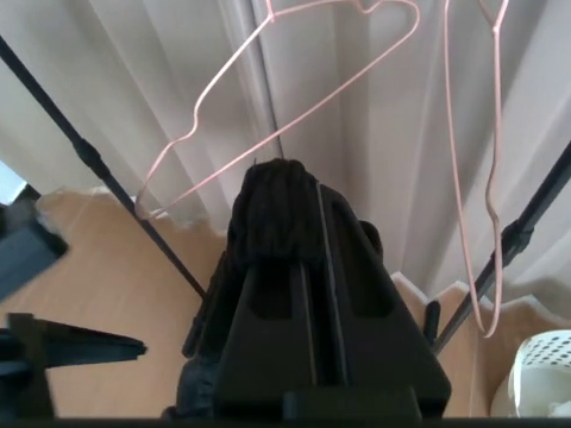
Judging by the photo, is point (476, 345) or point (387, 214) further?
point (476, 345)

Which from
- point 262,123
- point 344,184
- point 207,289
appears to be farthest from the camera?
point 207,289

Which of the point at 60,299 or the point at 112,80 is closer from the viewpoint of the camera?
the point at 112,80

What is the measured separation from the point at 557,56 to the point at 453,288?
91.4 centimetres

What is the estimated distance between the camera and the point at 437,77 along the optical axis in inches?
26.53

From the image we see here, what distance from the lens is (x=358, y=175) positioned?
3.054ft

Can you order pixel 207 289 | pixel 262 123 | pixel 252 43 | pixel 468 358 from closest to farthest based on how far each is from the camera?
pixel 252 43 < pixel 262 123 < pixel 468 358 < pixel 207 289

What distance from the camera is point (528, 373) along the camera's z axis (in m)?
1.122

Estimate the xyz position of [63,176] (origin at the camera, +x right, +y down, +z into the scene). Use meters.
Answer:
(-0.940, -0.160, 1.614)

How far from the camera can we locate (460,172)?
80.3 cm

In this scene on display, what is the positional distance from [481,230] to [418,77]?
461mm

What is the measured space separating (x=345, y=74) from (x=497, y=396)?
944mm

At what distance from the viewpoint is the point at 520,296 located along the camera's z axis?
121.8cm

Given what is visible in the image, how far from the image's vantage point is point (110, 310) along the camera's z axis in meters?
1.457

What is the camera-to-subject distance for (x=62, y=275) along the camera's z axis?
1577 mm

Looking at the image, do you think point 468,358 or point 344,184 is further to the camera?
point 468,358

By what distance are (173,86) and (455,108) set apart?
590mm

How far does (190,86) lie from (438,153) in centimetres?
54.3

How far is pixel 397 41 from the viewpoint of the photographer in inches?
24.02

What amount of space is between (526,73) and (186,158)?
831mm

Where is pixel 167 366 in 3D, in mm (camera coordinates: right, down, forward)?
(-405, 523, 1312)

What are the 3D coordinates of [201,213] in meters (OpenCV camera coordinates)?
(-0.308, -0.003, 1.420)

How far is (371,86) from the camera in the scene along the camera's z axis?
677 mm
